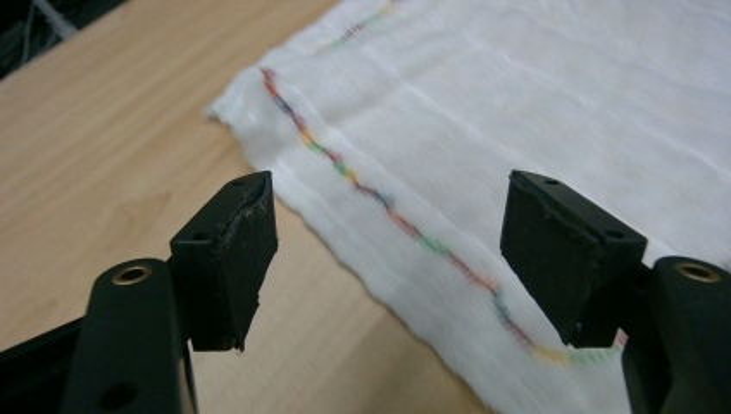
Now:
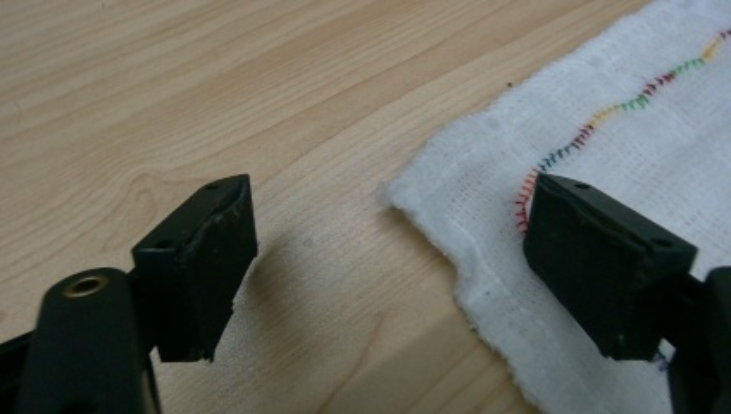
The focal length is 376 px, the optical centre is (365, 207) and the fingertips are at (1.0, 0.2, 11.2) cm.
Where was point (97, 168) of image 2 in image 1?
[91, 209]
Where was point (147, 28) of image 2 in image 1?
[105, 115]
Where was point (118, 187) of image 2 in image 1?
[108, 216]
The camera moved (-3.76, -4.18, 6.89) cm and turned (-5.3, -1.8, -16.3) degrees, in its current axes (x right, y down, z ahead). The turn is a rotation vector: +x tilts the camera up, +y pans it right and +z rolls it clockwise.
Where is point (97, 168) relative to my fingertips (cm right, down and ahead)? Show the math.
Same point in image 1: (91, 209)
Lens distortion: small
With the camera's turn undone = (91, 209) rotated by (5.3, 1.8, 16.3) degrees = (120, 100)
Shift in y = 100 - 168 = -68 px
Pixels from centre = 100 - 207 = -107 px
Depth = (focal length * move down - pixels from centre * move ahead) / shift = (376 * (-4.18) - (-107) * 6.89) / (-68) = (-1571.68 - (-737.23)) / (-68) = -834.45 / (-68) = 12.3 cm
Right of the camera = (x - centre x) * depth / focal length = (97 - 365) * 12.3 / 376 = -8.8 cm
Down from the camera = (y - centre y) * depth / focal length = (168 - 207) * 12.3 / 376 = -1.3 cm
From the fingertips = (right, down, depth) - fingertips = (-8.8, -1.3, 12.3) - (1.0, 0.2, 11.2) = (-9.8, -1.5, 1.1) cm
Would closing now pinch that exact spot? no
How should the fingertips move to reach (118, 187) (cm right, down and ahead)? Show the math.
Same point in image 1: (108, 216)
Lens distortion: small
With the camera's turn undone = (108, 216) rotated by (5.3, 1.8, 16.3) degrees = (135, 112)
Shift in y = 112 - 187 = -75 px
Pixels from centre = 112 - 207 = -95 px
Depth = (focal length * move down - pixels from centre * move ahead) / shift = (376 * (-4.18) - (-95) * 6.89) / (-75) = (-1571.68 - (-654.55)) / (-75) = -917.13 / (-75) = 12.2 cm
Right of the camera = (x - centre x) * depth / focal length = (118 - 365) * 12.2 / 376 = -8.0 cm
Down from the camera = (y - centre y) * depth / focal length = (187 - 207) * 12.2 / 376 = -0.6 cm
From the fingertips = (right, down, depth) - fingertips = (-8.0, -0.6, 12.2) - (1.0, 0.2, 11.2) = (-9.0, -0.8, 1.0) cm
Would closing now pinch that exact spot? no
